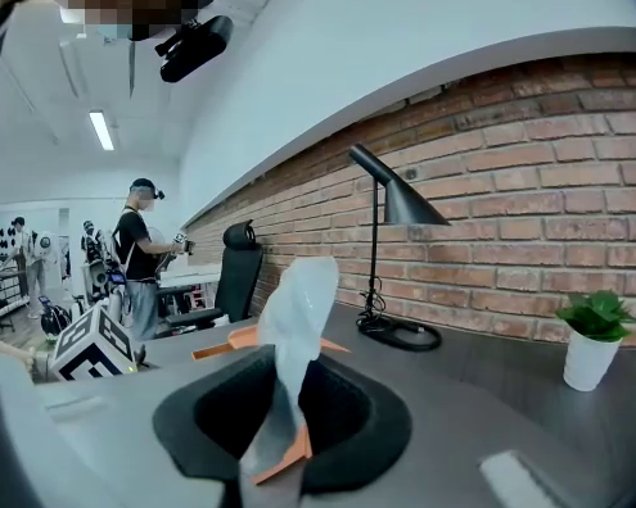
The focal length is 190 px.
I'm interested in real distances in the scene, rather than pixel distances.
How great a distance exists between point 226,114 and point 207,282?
4.508 ft

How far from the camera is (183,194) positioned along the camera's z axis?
116.20 inches

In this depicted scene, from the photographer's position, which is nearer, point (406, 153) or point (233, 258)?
point (406, 153)

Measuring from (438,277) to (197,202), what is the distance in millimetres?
2476

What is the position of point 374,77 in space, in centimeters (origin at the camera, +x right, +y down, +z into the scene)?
(18.7, -51.4, 45.7)

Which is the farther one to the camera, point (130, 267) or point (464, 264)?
point (130, 267)

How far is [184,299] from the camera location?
44.46 inches

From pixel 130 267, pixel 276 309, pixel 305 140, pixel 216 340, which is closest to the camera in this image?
pixel 276 309

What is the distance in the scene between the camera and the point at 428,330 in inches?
20.07

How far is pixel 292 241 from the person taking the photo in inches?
39.85

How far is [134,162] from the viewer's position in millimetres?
2754

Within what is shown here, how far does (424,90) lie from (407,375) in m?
0.732

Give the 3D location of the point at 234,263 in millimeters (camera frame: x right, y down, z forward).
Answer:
(-525, 64, 1158)

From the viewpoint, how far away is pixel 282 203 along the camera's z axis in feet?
3.453

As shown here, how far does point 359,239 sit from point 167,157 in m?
4.674

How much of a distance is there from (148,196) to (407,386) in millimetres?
1905

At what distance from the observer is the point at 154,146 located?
2805mm

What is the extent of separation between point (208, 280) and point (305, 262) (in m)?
1.513

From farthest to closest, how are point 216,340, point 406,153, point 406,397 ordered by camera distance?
point 406,153
point 216,340
point 406,397

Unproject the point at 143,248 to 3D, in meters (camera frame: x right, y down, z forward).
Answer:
(-1.241, -0.036, 1.064)

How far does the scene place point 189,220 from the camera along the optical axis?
259.8 cm

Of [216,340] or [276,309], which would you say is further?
[216,340]

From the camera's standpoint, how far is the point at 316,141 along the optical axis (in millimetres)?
767
